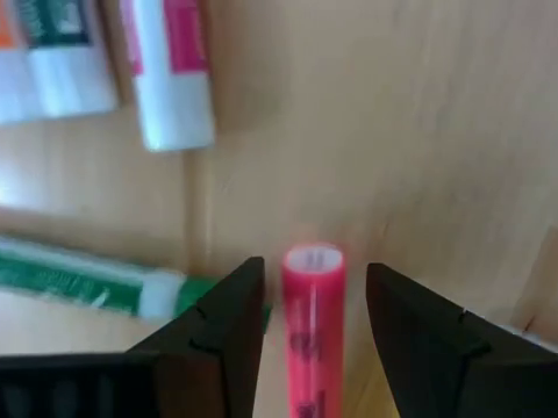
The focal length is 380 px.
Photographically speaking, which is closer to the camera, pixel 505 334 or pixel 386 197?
pixel 505 334

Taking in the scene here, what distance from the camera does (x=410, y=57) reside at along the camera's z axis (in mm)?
93

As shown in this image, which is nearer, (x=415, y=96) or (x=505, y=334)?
(x=505, y=334)

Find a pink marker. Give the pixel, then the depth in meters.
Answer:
[313, 319], 0.107 meters

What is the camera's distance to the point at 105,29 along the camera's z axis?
10.5 cm

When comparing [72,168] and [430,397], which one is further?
[72,168]

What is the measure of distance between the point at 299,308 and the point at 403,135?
0.06m

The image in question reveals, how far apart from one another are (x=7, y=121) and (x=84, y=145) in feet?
0.07

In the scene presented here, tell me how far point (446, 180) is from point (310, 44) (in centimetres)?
5.1

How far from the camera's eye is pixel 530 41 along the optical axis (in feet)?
0.28

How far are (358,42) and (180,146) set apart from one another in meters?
0.05

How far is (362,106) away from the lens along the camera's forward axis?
9.9 centimetres

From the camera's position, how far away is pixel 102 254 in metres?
0.14

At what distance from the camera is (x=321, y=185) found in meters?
0.11

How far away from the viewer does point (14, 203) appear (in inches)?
5.28

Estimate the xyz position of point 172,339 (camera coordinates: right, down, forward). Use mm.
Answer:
(-18, 22, 62)

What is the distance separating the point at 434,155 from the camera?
10.0cm

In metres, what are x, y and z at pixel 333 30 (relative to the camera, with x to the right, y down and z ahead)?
(0.014, -0.045, 0.094)
